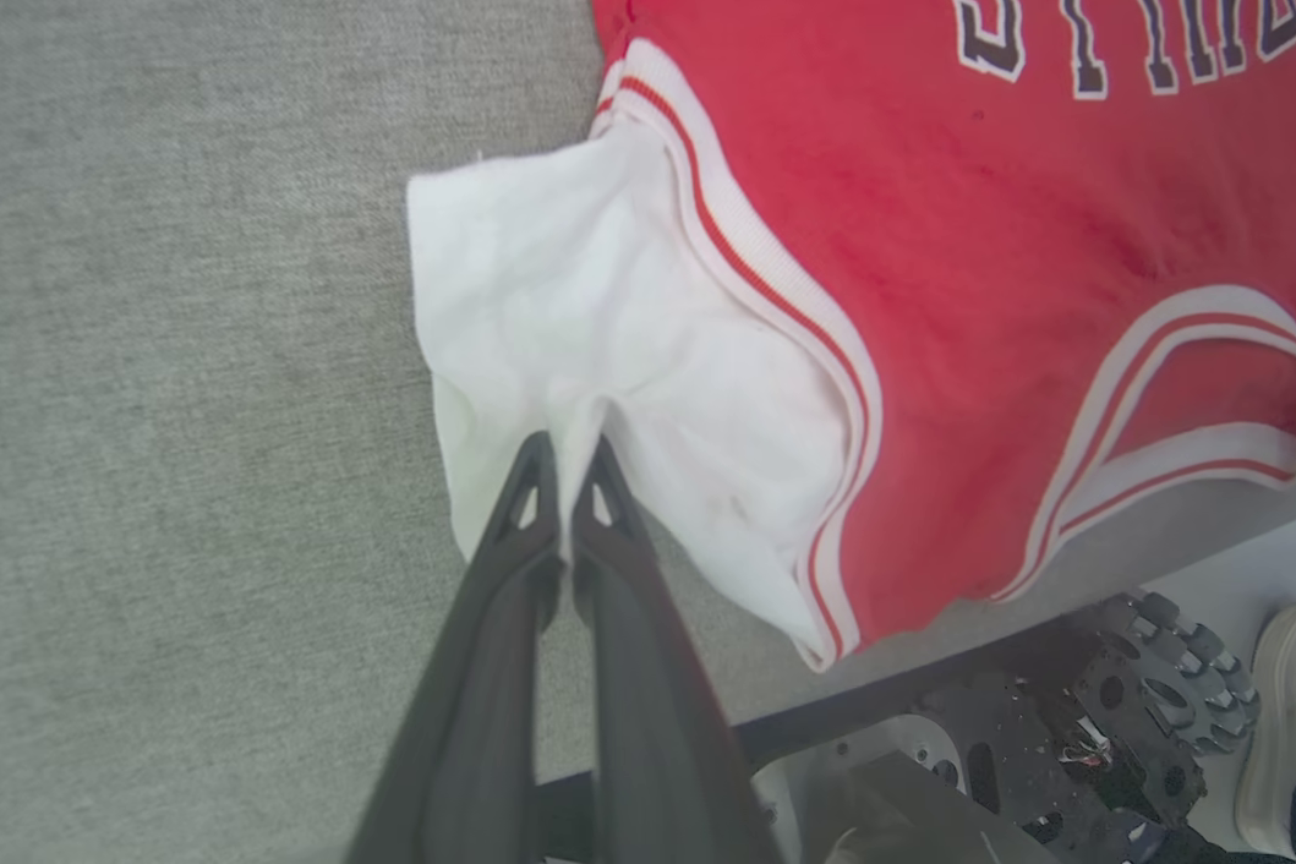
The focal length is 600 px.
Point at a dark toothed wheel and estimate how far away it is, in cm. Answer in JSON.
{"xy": [1198, 688], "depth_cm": 42.2}
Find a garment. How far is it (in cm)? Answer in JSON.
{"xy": [1018, 182], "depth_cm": 16.5}
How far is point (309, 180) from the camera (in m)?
0.127
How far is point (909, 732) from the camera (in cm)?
41.8
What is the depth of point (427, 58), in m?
0.131
